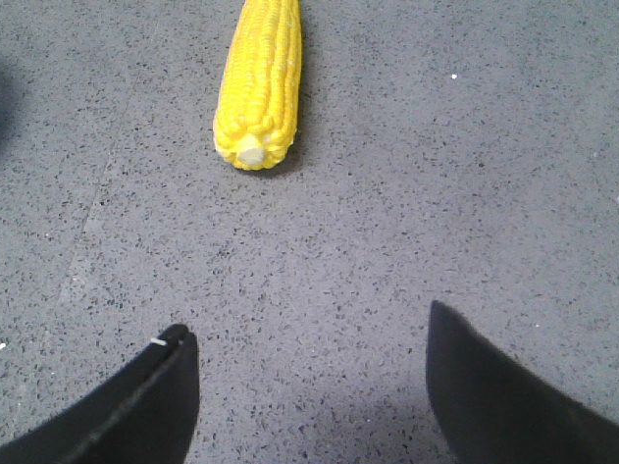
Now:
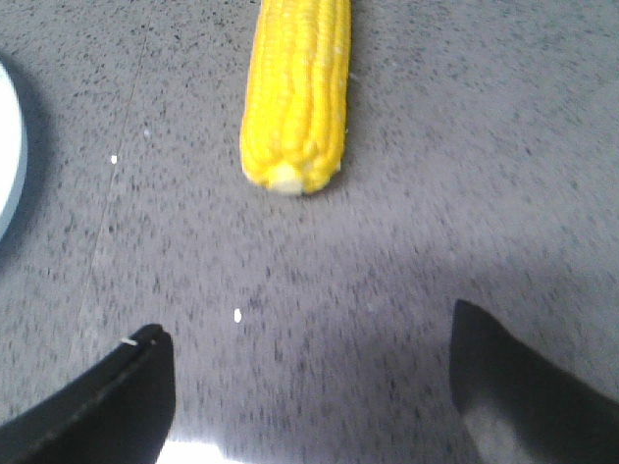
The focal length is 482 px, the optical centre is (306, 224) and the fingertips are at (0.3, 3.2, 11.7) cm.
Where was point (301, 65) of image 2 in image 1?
[262, 67]
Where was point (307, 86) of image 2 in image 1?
[266, 80]
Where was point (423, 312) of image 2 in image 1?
[363, 254]
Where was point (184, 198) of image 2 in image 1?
[166, 180]
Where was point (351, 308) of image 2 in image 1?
[304, 254]
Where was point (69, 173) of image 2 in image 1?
[69, 163]
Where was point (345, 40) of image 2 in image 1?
[297, 59]
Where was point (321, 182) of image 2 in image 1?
[279, 159]
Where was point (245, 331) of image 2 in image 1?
[214, 272]
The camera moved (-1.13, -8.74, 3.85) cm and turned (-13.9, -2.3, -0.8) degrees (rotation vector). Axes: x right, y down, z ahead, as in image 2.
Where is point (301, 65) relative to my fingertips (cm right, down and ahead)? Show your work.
Match in image 1: (262, 67)
Lens distortion: small
Without the rotation = (262, 67) rotated by (13.9, 2.3, 0.8) degrees = (281, -76)
Parallax in y = -76 - 65 = -141 px
Pixels from centre = -76 - 224 = -300 px
Depth = (focal length * move down - pixels from centre * move ahead) / parallax = (482 * (-8.74) - (-300) * 3.85) / (-141) = (-4212.68 - (-1155)) / (-141) = -3057.68 / (-141) = 21.7 cm
Right of the camera = (x - centre x) * depth / focal length = (301 - 306) * 21.7 / 482 = -0.2 cm
Down from the camera = (y - centre y) * depth / focal length = (65 - 224) * 21.7 / 482 = -7.2 cm
Offset = (right, down, depth) - fingertips = (-0.2, -7.2, 21.7) - (0.3, 3.2, 11.7) = (-0.5, -10.4, 10.0) cm
Between the fingers? no
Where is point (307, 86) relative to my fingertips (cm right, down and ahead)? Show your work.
Match in image 1: (266, 80)
Lens distortion: small
Without the rotation = (266, 80) rotated by (13.9, 2.3, 0.8) degrees = (285, -60)
Parallax in y = -60 - 86 = -146 px
Pixels from centre = -60 - 224 = -284 px
Depth = (focal length * move down - pixels from centre * move ahead) / parallax = (482 * (-8.74) - (-284) * 3.85) / (-146) = (-4212.68 - (-1093.4)) / (-146) = -3119.28 / (-146) = 21.4 cm
Right of the camera = (x - centre x) * depth / focal length = (307 - 306) * 21.4 / 482 = 0.0 cm
Down from the camera = (y - centre y) * depth / focal length = (86 - 224) * 21.4 / 482 = -6.1 cm
Offset = (right, down, depth) - fingertips = (0.0, -6.1, 21.4) - (0.3, 3.2, 11.7) = (-0.3, -9.3, 9.7) cm
Between the fingers? no
